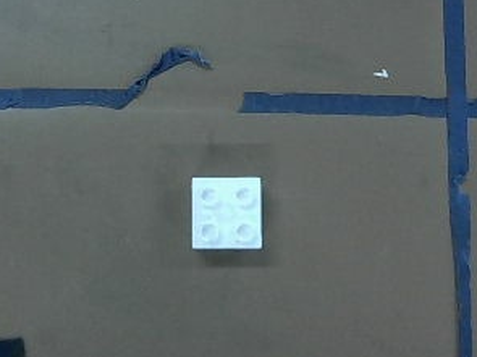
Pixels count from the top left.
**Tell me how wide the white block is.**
Around 3.1 cm.

